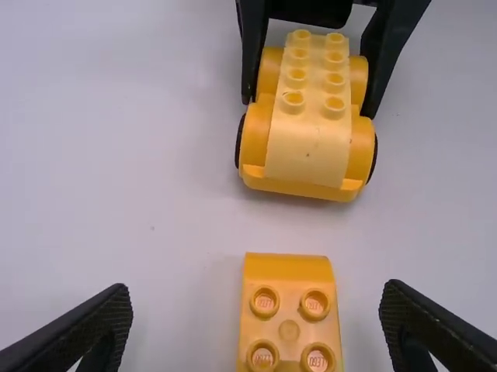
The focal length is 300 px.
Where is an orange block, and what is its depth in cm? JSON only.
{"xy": [290, 331], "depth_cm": 9.2}
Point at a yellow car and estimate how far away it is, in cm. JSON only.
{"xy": [308, 147], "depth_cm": 12.1}
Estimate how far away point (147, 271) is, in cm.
12.6
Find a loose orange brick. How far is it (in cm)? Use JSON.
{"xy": [290, 311], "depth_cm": 9.6}
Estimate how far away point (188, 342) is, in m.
0.111
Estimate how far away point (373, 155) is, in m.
0.134
